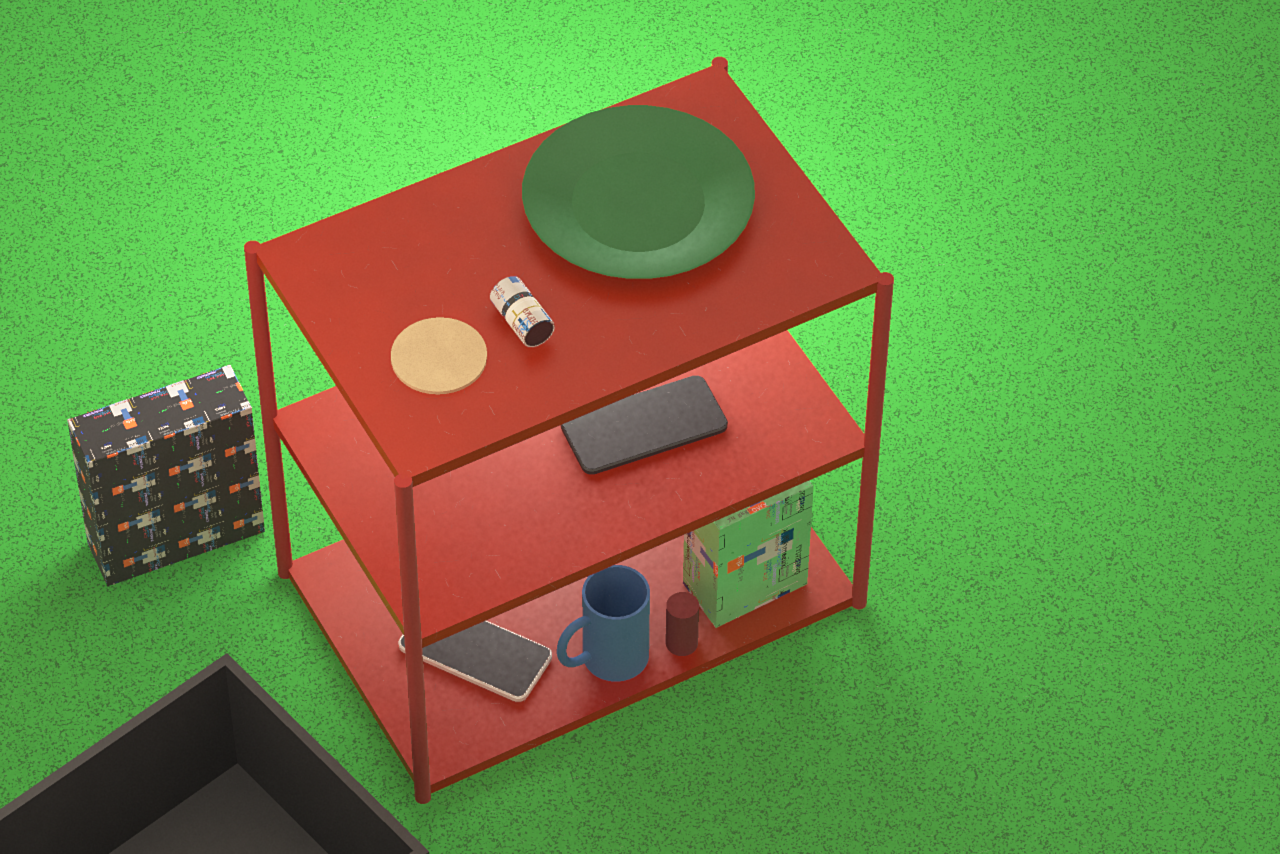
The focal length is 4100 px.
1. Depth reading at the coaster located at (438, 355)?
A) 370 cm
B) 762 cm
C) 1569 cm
A
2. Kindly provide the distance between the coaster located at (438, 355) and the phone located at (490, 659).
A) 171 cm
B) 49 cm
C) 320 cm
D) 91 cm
B
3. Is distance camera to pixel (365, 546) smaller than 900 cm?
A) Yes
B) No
A
